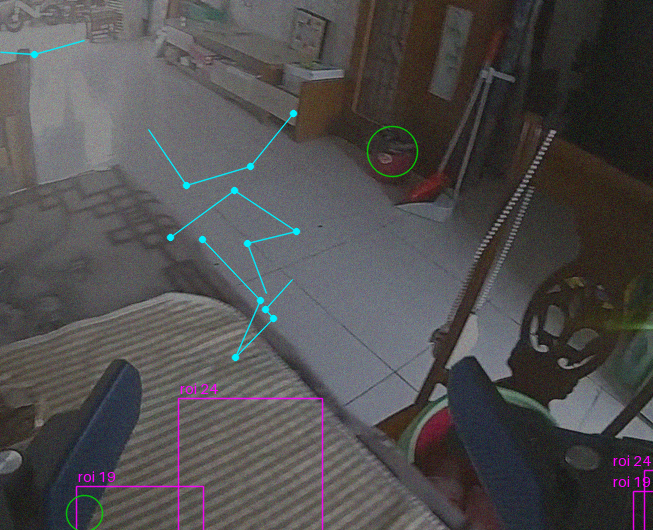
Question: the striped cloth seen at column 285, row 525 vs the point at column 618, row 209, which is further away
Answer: The point at column 618, row 209

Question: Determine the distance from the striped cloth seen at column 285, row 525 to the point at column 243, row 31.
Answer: ~3.543 m

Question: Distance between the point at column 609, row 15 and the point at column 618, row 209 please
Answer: ~3.380 m

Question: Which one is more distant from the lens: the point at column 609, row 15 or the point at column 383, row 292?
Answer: The point at column 609, row 15

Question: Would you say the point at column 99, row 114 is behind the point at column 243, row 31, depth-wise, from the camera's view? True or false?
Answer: False

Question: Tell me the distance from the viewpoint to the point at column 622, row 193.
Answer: ~0.567 m

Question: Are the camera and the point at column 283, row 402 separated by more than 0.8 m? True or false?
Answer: False

